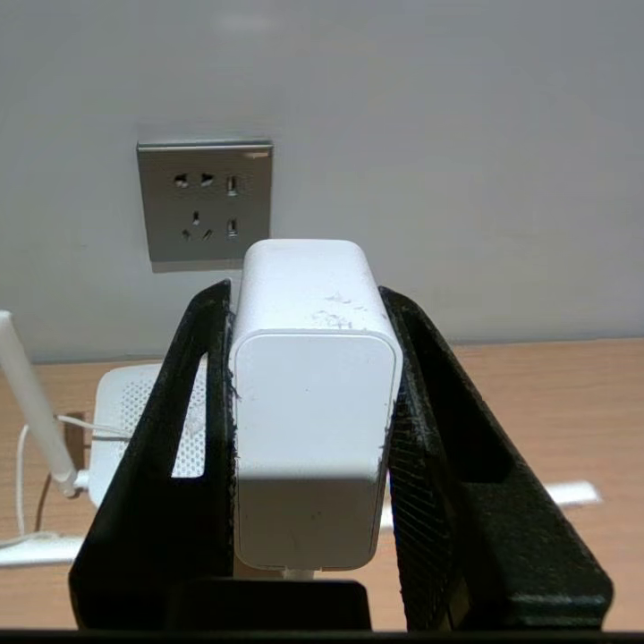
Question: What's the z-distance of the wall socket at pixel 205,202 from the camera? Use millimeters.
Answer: Approximately 374mm.

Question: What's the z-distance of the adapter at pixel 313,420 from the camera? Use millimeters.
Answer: Approximately 92mm.

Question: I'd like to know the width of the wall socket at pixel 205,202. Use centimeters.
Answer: About 8.2cm.

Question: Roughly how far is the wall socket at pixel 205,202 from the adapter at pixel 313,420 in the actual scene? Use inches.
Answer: Around 11.8in, point to point.

